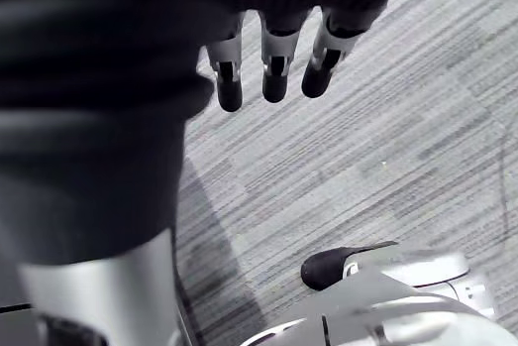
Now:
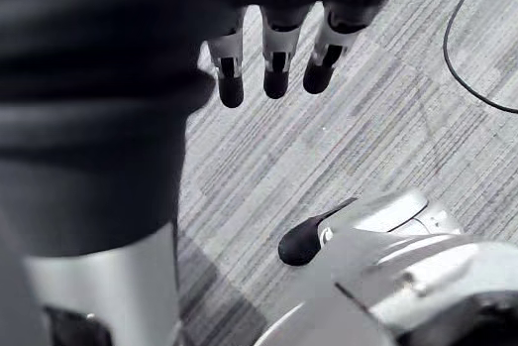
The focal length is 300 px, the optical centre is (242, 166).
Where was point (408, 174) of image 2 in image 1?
[463, 237]
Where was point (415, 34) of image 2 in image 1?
[515, 90]
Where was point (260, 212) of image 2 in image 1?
[295, 226]
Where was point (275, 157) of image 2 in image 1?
[325, 176]
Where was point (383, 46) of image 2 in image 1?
[475, 94]
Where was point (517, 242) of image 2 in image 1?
out of view
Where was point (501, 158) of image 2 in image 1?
out of view
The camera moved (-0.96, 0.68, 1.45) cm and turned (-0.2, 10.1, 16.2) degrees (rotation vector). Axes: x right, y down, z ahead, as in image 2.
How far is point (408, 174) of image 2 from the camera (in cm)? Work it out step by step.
Match in image 1: (463, 237)
Lens distortion: small
Corrected for the turn = (463, 237) rotated by (0.2, -10.1, -16.2) degrees = (400, 178)
Parallax in x = 400 − 408 = -8 px, too small to triangulate
Depth ≈ 59.9 cm
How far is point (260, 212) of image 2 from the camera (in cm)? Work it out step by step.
Match in image 1: (295, 226)
Lens distortion: small
Corrected for the turn = (295, 226) rotated by (0.2, -10.1, -16.2) degrees = (256, 214)
Parallax in x = 256 − 260 = -4 px, too small to triangulate
Depth ≈ 65.4 cm
